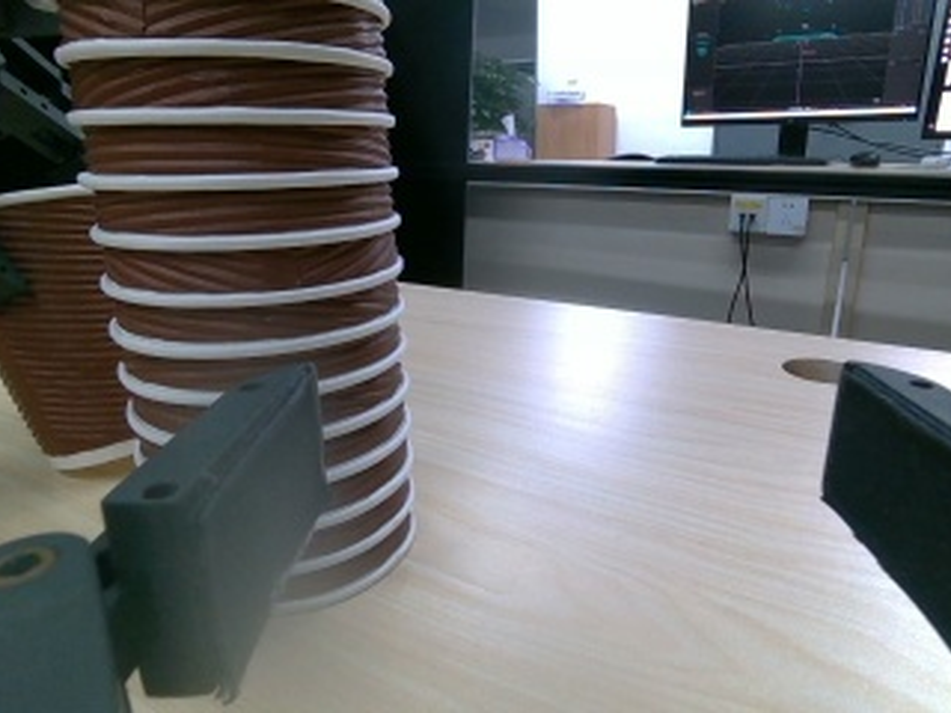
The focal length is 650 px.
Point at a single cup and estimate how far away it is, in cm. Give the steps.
Pixel: (37, 343)
Endpoints: (15, 195), (62, 467)
Size in the image = √((62 − 15)² + (467 − 195)²) = 276 px
Actual size ≈ 11.1 cm
Distance from the camera = focal length × actual size / size in the image = 650 × 11.1 / 276 = 26.1 cm
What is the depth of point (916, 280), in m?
1.384
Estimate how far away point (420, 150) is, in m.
1.462
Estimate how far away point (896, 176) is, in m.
1.325
